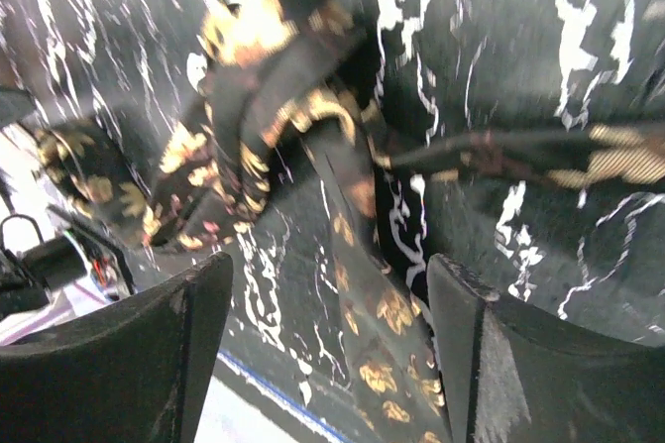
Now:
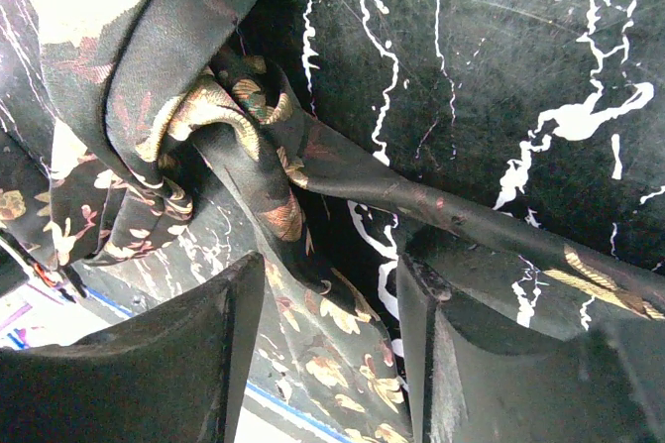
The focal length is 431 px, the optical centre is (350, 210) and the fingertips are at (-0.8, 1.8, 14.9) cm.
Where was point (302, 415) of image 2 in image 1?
[318, 420]
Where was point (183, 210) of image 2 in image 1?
[256, 208]
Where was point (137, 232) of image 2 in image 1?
[208, 225]
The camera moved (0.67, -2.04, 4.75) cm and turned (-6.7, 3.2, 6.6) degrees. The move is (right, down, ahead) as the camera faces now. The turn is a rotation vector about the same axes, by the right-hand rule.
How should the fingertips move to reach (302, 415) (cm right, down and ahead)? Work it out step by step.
In image 1: (318, 420)
Lens distortion: small
Without the rotation = (318, 420) rotated by (6.7, -3.2, -6.6) degrees = (316, 365)
Parallax in y = 365 - 415 = -50 px
Pixels from centre = 365 - 210 = 155 px
Depth = (focal length * move down - pixels from centre * move ahead) / parallax = (431 * (-2.04) - 155 * 4.75) / (-50) = (-879.24 - 736.25) / (-50) = -1615.49 / (-50) = 32.3 cm
Right of the camera = (x - centre x) * depth / focal length = (302 - 350) * 32.3 / 431 = -3.6 cm
Down from the camera = (y - centre y) * depth / focal length = (415 - 210) * 32.3 / 431 = 15.4 cm
Offset = (right, down, depth) - fingertips = (-3.6, 15.4, 32.3) - (-0.8, 1.8, 14.9) = (-2.8, 13.6, 17.4) cm
Is that point where the fingertips would close? no
